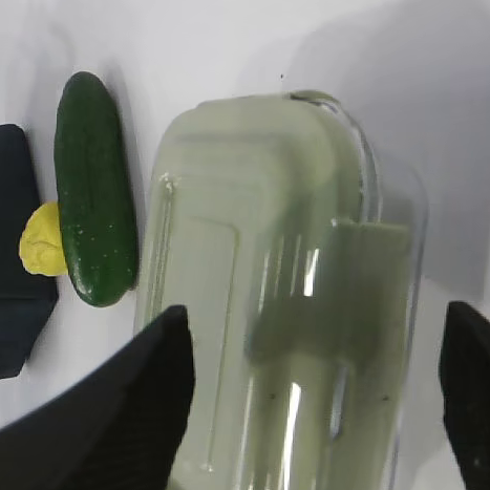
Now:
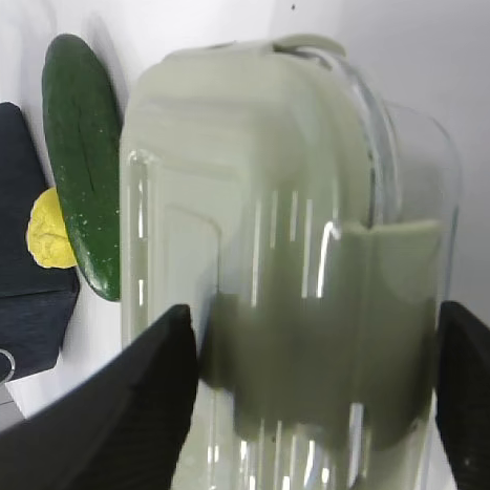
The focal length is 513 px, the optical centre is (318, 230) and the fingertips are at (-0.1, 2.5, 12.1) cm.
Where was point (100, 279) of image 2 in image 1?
[86, 284]
